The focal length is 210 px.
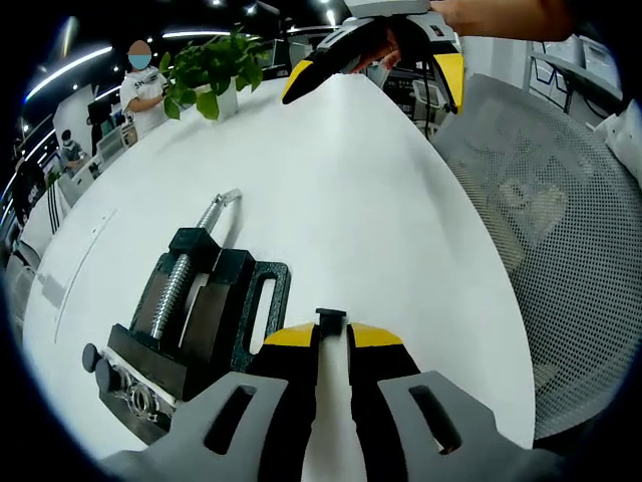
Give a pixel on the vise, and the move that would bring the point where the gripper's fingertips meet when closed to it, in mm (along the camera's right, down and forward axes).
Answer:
[196,306], offset (-85, -14, -9)

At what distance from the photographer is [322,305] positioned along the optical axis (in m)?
0.135

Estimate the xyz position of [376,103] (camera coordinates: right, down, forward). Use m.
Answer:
(0.138, -0.372, 0.513)

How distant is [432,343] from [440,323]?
0.016 metres

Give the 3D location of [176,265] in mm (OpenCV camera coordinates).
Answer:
(-100, 21, 113)

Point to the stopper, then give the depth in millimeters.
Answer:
(331, 319), 118 millimeters

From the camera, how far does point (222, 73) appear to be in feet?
1.295

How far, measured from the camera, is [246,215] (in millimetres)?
202

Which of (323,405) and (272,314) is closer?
(323,405)

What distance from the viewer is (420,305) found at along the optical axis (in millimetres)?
129

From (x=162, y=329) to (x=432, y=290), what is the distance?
0.589 feet

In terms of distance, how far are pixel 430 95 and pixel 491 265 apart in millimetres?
2228

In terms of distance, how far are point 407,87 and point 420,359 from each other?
2.938 meters

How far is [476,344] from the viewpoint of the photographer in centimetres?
10.3

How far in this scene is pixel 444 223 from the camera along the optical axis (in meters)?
0.181

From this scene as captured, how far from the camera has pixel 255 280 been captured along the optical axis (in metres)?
0.141

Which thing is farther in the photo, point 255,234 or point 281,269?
point 255,234

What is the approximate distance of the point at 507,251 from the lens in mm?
161

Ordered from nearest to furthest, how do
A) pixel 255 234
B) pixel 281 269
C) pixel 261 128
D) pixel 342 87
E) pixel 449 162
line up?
pixel 281 269, pixel 255 234, pixel 449 162, pixel 261 128, pixel 342 87
